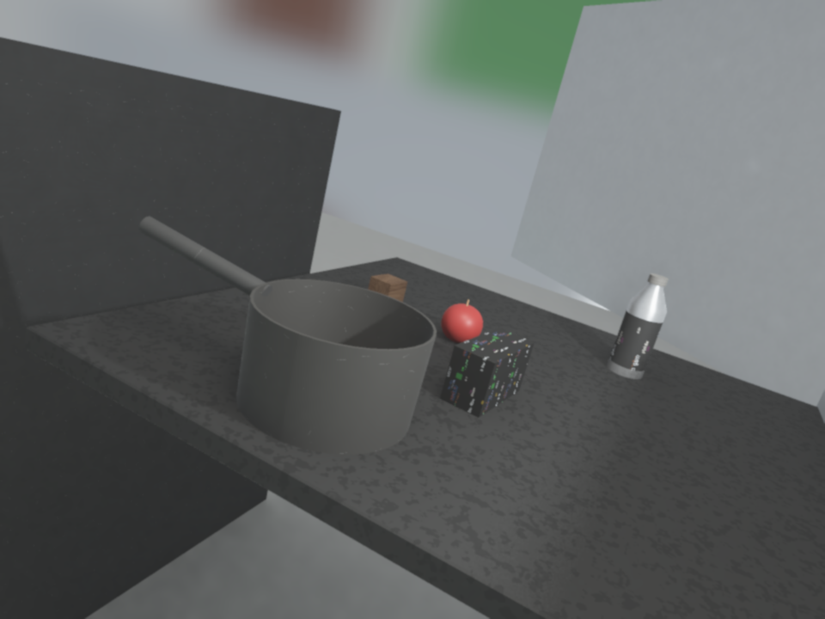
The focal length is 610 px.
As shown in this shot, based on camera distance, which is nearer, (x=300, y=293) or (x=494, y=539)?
(x=494, y=539)

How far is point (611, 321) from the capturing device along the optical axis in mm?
4921

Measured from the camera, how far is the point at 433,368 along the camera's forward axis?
0.87m

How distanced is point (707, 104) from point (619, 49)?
1202 mm

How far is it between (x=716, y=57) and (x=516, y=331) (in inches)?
172.47

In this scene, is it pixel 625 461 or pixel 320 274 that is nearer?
pixel 625 461

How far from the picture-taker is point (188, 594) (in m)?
1.44

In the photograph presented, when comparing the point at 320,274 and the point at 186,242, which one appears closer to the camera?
the point at 186,242

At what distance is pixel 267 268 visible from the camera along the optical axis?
1453 mm

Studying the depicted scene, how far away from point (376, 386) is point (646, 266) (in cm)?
477.6

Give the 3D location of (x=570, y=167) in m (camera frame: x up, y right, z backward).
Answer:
(1.354, 1.501, -5.854)

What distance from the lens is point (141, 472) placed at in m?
1.31

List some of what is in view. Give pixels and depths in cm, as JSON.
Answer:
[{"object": "bottle", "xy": [639, 329], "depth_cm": 101.0}, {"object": "block", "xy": [388, 285], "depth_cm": 106.8}]

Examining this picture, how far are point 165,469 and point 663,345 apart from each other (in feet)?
13.24

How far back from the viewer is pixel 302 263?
1.57m

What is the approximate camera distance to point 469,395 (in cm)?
75.5

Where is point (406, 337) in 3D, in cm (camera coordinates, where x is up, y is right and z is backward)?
(-3.3, -0.7, -72.9)

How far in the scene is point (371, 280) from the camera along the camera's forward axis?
1087 mm
